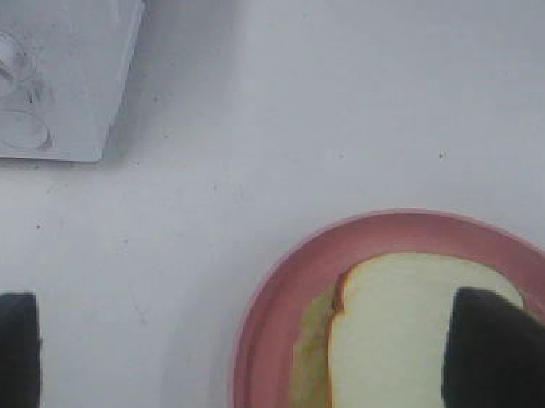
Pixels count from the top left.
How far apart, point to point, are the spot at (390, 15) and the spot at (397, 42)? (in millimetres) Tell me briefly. roughly 32 mm
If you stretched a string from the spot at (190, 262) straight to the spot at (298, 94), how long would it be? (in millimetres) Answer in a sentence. It's about 157 mm.
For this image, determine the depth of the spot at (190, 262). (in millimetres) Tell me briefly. About 433 mm from the camera.
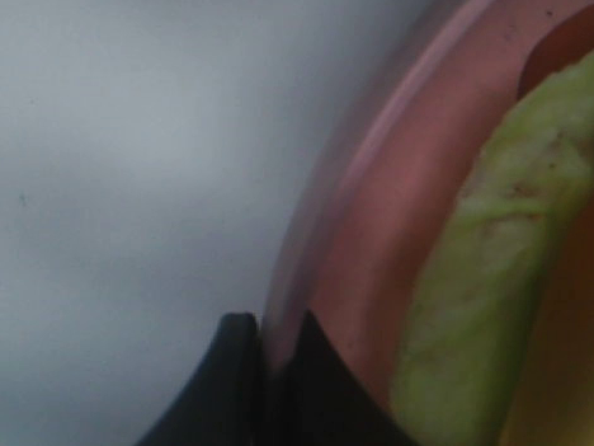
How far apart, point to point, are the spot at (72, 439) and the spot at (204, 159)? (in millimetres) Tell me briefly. roughly 109 mm
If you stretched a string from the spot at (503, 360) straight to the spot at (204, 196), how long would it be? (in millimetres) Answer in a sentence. It's about 122 mm.
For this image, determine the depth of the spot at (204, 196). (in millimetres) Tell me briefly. About 216 mm from the camera.
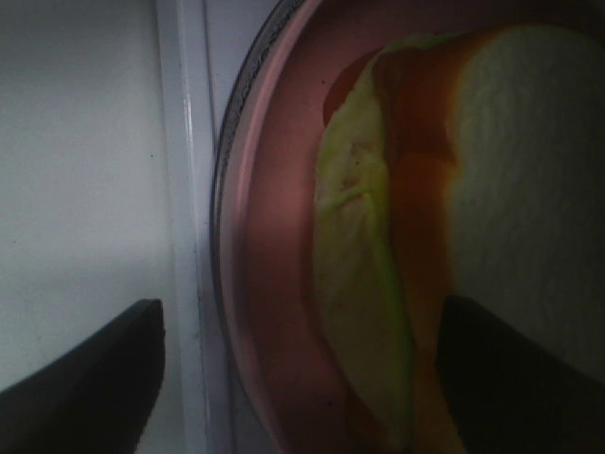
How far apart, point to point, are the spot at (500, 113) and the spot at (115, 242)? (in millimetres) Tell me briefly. roughly 144 mm
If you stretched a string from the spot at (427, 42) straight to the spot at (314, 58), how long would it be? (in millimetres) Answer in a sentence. It's about 37 mm.
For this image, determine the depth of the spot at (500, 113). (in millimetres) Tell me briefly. About 139 mm from the camera.
